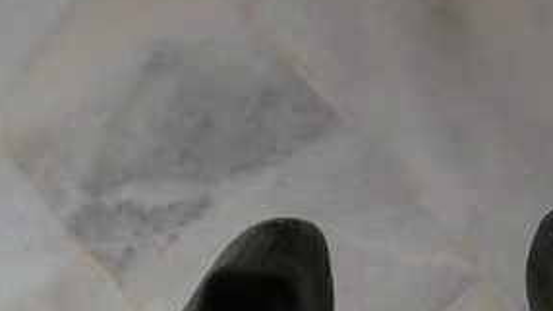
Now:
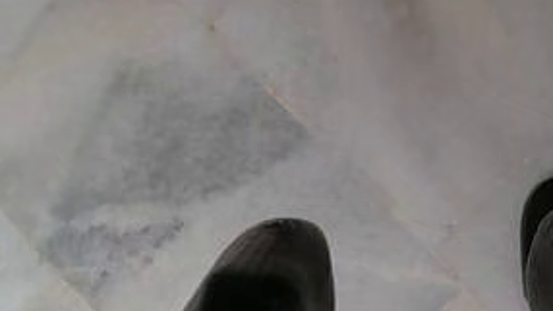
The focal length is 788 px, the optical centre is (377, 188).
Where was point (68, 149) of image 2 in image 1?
[100, 126]
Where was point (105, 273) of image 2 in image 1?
[130, 249]
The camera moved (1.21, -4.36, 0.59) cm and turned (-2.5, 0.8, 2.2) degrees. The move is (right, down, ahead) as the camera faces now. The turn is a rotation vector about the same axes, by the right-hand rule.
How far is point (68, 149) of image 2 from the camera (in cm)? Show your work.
Same point in image 1: (100, 126)
Lens distortion: small
Without the rotation = (100, 126) rotated by (2.5, -0.8, -2.2) degrees = (84, 102)
Parallax in y = 102 - 149 = -47 px
Pixels from centre = 102 - 188 = -86 px
Depth = (focal length * move down - pixels from centre * move ahead) / parallax = (788 * (-4.36) - (-86) * 0.59) / (-47) = (-3435.68 - (-50.74)) / (-47) = -3384.94 / (-47) = 72.0 cm
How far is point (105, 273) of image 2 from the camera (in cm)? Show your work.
Same point in image 1: (130, 249)
Lens distortion: small
Without the rotation = (130, 249) rotated by (2.5, -0.8, -2.2) degrees = (120, 224)
Parallax in y = 224 - 273 = -49 px
Pixels from centre = 224 - 188 = 36 px
Depth = (focal length * move down - pixels from centre * move ahead) / parallax = (788 * (-4.36) - 36 * 0.59) / (-49) = (-3435.68 - 21.24) / (-49) = -3456.92 / (-49) = 70.5 cm
